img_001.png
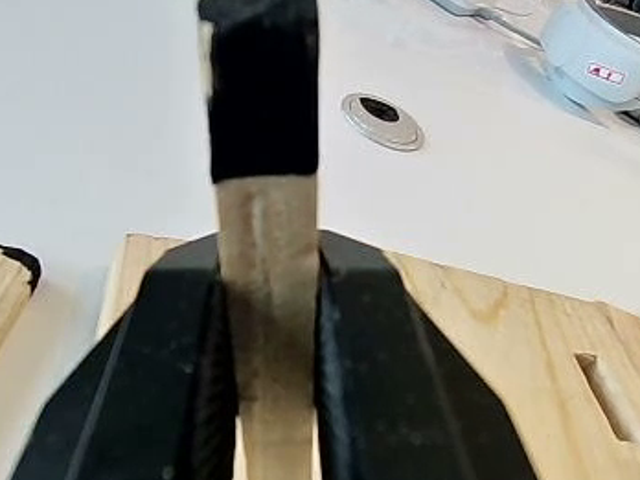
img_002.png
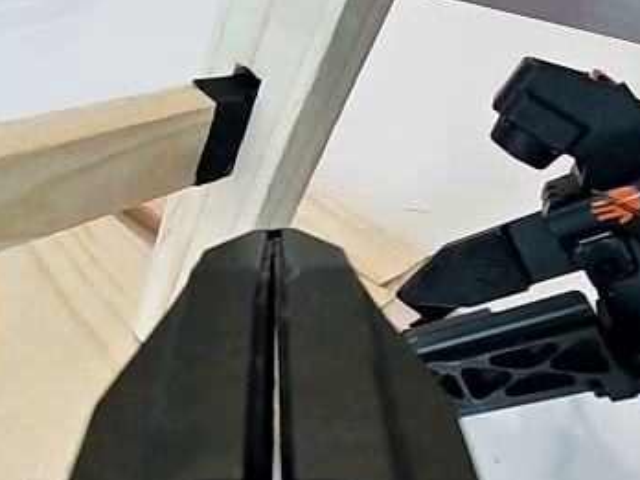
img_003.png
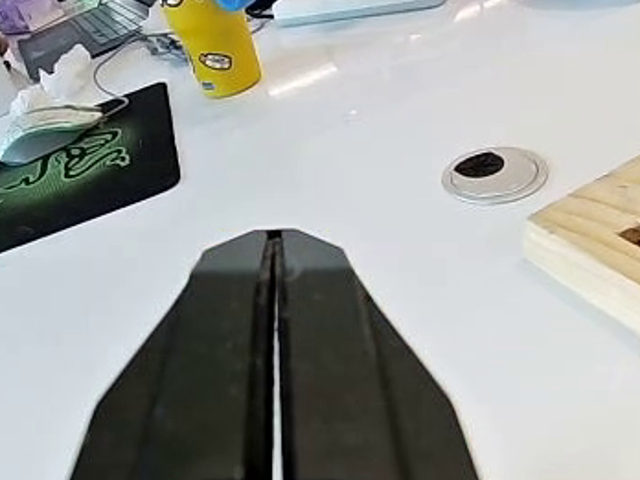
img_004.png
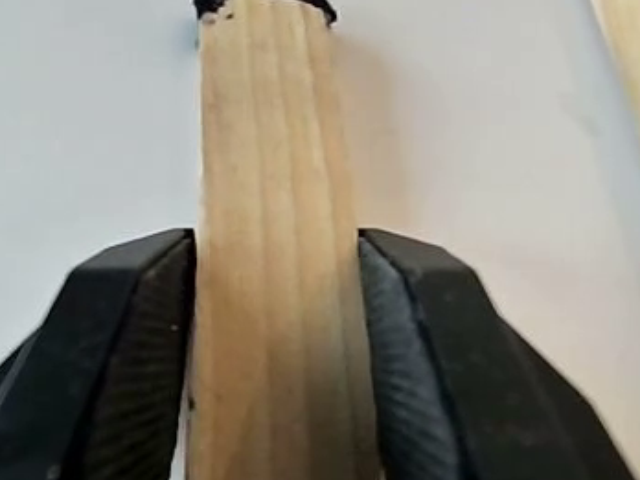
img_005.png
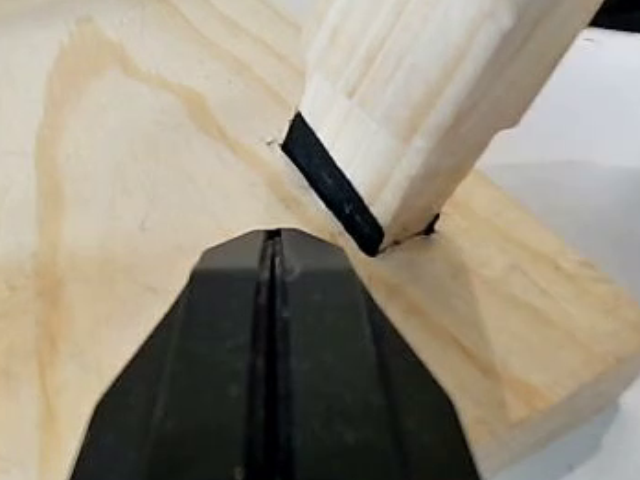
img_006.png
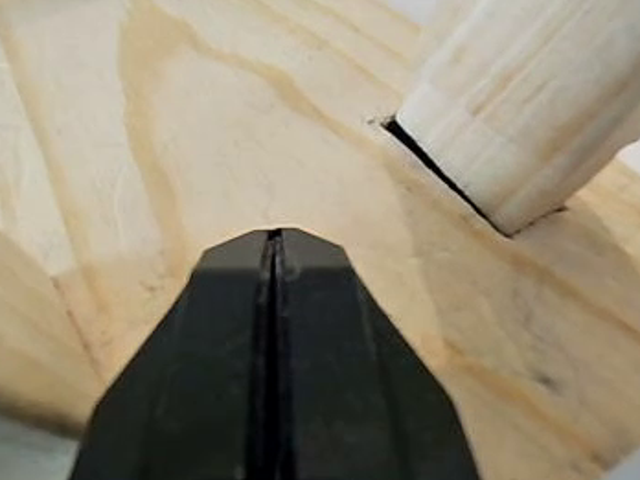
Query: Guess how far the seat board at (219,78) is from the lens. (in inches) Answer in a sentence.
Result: The distance between the lens and the seat board at (219,78) is 5.6 in.
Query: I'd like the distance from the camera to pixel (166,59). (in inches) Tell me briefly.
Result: The z-distance from the camera to pixel (166,59) is 5.8 in.
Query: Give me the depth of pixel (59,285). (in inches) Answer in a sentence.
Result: Seen from the camera, pixel (59,285) lies at a depth of 4.0 in.
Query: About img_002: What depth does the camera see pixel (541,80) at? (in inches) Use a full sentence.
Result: The distance from the camera to pixel (541,80) comes out to 6.3 in.
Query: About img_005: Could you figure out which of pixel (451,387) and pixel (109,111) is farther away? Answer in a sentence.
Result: Of pixel (451,387) and pixel (109,111), the one farther from the camera is pixel (109,111).
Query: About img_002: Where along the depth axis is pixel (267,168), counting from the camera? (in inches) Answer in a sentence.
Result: By my estimate, pixel (267,168) is 5.6 in from the camera.
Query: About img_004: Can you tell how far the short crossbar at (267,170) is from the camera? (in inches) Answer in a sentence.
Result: The short crossbar at (267,170) has a depth from the camera of 3.9 in.
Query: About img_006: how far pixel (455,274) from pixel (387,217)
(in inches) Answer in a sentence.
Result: The vector from pixel (455,274) to pixel (387,217) has a length of 0.7 in.
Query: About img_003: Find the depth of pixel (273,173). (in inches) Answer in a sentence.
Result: By my estimate, pixel (273,173) is 16.6 in from the camera.
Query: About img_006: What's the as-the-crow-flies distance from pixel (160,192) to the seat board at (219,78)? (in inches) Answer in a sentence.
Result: Going straight from pixel (160,192) to the seat board at (219,78) covers 1.7 in.
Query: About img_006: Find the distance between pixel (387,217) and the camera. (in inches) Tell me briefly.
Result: Pixel (387,217) sits 4.5 in from the camera.
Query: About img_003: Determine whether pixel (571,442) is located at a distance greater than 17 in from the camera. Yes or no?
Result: no
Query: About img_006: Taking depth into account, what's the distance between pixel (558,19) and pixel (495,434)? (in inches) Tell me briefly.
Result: distance from pixel (558,19) to pixel (495,434) is roughly 2.6 in
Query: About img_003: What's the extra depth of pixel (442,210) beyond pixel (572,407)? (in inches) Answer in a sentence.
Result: The difference in camera distance, pixel (442,210) minus pixel (572,407), is 4.3 in.
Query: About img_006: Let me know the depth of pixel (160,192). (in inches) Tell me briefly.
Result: The camera depth at pixel (160,192) is 4.6 in.
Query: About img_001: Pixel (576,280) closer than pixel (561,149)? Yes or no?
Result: yes
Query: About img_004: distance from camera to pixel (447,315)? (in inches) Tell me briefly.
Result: Pixel (447,315) lies at roughly 2.7 in from the camera.
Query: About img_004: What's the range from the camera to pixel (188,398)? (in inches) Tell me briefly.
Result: Pixel (188,398) has a depth from the camera of 3.3 in.
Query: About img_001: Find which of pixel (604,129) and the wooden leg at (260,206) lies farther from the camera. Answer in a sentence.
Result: From the camera's viewpoint, the farther of pixel (604,129) and the wooden leg at (260,206) is pixel (604,129).
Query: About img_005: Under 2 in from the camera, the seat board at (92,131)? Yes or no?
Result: no
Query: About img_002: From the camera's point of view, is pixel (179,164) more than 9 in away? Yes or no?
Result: no
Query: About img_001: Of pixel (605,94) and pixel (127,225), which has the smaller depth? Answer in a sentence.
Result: Looking at pixel (605,94) and pixel (127,225), what sits nearer the lens is pixel (127,225).
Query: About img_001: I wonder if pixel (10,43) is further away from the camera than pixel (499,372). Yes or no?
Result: yes
